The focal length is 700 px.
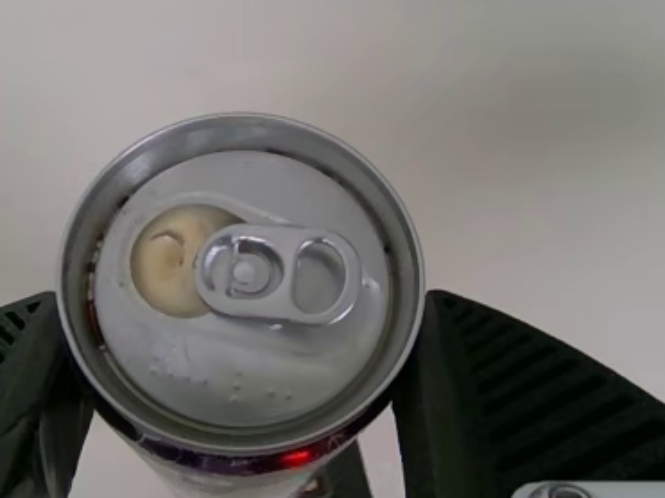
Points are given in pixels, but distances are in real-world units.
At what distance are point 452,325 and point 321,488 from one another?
0.225 m

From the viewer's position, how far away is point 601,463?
0.086m

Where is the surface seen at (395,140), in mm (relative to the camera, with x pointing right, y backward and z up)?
(34, -385, 59)

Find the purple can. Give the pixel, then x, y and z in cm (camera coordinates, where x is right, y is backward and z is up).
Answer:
[242, 305], at (-1.3, -10.4, -0.8)

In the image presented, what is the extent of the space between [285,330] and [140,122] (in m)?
0.273

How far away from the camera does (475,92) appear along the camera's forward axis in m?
0.409

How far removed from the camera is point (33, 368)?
10.0 cm

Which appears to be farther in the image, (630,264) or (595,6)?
(595,6)

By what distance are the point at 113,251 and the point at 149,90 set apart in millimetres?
270

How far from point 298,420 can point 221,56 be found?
30.7cm

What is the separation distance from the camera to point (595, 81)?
43.3cm

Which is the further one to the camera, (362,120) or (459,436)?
(362,120)

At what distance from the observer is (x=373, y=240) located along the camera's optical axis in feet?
0.387

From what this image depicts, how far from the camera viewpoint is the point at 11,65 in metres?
0.345

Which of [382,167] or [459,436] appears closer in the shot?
[459,436]

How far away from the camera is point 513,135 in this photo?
1.330 ft

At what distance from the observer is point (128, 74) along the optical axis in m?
0.360

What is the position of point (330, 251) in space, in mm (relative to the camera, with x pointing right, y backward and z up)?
(0, -111, 0)
